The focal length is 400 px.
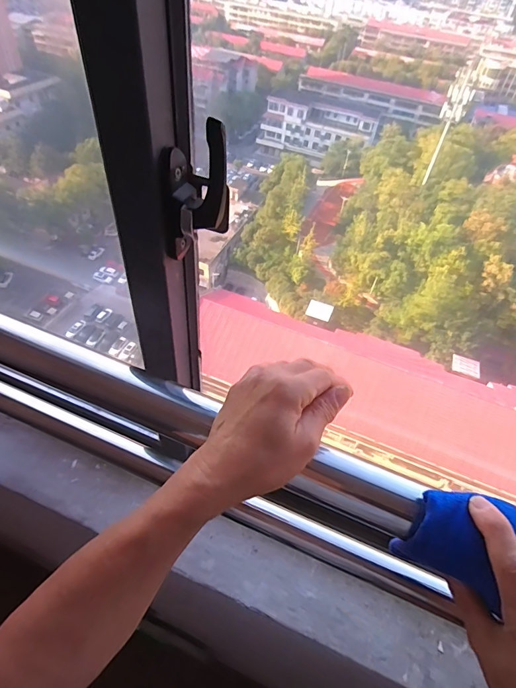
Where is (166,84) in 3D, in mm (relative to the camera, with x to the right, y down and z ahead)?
(-59, -167, 254)

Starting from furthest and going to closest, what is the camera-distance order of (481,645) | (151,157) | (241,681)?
(241,681) → (481,645) → (151,157)

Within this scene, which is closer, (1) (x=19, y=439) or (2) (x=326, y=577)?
(2) (x=326, y=577)

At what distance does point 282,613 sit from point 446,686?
22.0cm

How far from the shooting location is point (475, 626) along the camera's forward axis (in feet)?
1.005

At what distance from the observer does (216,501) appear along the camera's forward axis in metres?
0.285

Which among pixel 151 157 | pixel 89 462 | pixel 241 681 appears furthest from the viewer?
pixel 241 681

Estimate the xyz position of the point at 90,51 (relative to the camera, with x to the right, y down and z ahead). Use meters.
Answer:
(-0.101, -0.176, 0.239)

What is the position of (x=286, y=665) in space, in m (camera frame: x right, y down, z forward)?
(0.086, 0.965, 1.189)

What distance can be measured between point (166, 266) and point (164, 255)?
1.3 centimetres

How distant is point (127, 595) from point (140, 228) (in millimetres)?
280

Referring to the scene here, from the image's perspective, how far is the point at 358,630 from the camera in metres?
0.532

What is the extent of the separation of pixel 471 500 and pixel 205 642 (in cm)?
121.2

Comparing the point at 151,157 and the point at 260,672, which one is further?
the point at 260,672

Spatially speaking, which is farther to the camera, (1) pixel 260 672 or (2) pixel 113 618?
(1) pixel 260 672

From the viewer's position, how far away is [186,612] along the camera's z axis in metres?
1.186

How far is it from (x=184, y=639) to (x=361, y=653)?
0.879 m

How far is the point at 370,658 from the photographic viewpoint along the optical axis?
0.514 metres

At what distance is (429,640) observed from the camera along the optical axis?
538mm

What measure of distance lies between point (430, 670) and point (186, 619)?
2.919ft

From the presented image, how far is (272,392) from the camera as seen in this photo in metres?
0.295

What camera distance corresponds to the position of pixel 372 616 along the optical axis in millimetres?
546

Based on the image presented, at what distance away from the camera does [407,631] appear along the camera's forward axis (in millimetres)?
544
